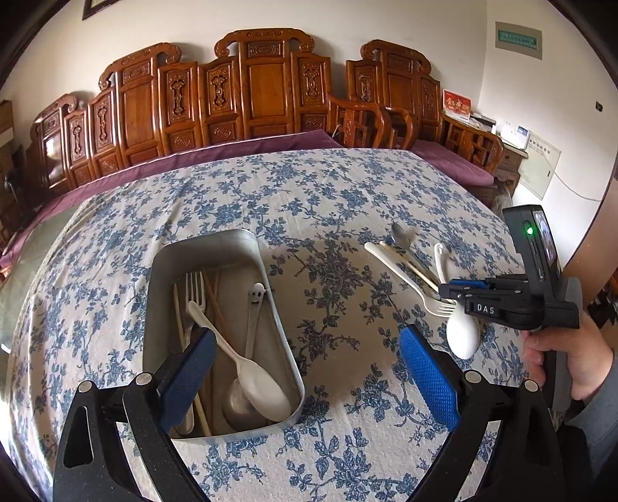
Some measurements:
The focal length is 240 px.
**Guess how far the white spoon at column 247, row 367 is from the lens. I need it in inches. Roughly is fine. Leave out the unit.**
7

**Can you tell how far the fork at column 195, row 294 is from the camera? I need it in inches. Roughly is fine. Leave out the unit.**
10

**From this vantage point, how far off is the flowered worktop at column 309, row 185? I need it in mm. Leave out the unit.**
452

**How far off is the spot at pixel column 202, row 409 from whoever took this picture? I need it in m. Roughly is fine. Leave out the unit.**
0.16

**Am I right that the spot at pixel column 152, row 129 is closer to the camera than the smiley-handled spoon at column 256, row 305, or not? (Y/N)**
N.

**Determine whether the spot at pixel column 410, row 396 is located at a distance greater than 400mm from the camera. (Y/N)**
N.

